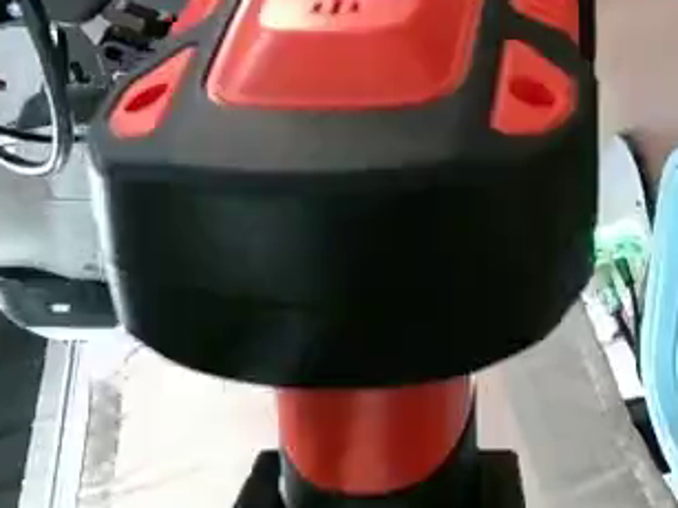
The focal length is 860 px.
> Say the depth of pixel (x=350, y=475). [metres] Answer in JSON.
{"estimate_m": 0.129}
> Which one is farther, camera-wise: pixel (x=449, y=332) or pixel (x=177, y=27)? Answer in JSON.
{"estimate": "pixel (x=177, y=27)"}
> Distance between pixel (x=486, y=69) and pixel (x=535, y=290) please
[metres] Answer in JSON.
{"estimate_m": 0.029}
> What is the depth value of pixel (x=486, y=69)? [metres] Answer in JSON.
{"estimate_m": 0.108}
